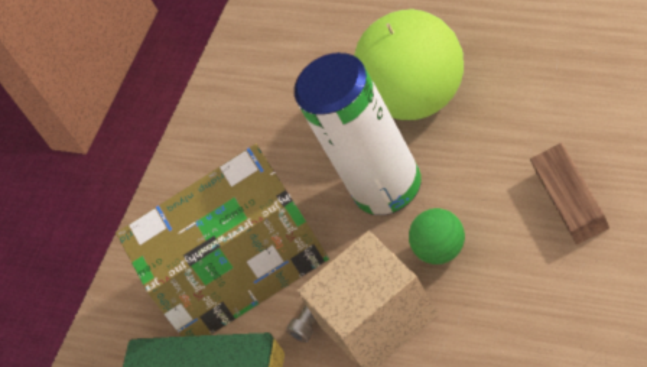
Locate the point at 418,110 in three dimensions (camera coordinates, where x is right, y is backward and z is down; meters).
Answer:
(0.069, -1.422, -0.053)

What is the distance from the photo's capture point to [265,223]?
135.7 cm

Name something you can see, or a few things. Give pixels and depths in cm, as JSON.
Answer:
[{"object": "block", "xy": [569, 194], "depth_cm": 134.9}, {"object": "box", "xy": [367, 302], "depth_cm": 131.4}]

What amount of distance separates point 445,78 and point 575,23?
0.119 meters

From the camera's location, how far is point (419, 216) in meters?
1.361

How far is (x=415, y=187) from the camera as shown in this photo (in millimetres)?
1410

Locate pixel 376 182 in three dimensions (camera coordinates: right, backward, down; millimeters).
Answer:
(38, -1383, 0)

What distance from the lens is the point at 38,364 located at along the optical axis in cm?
264.5

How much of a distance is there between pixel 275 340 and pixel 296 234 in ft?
0.254

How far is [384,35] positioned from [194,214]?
193mm

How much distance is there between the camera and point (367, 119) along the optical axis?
4.385 ft

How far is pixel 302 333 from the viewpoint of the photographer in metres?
1.364

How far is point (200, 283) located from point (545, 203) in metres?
0.252

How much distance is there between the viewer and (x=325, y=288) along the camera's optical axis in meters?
1.333

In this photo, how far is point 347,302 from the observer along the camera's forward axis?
1320mm
